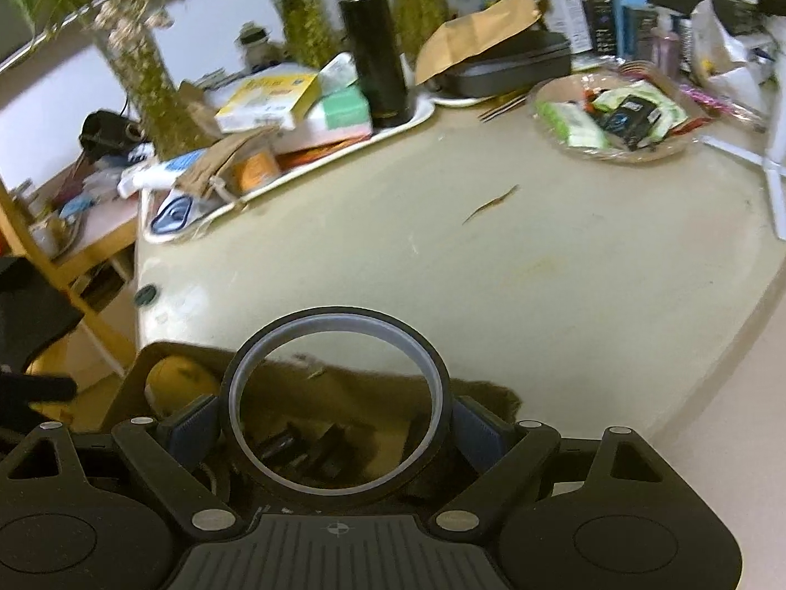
**Question:** the tape-like roll at (315, 320), width
In millimeters, please. Just the number.
**Answer:** 79

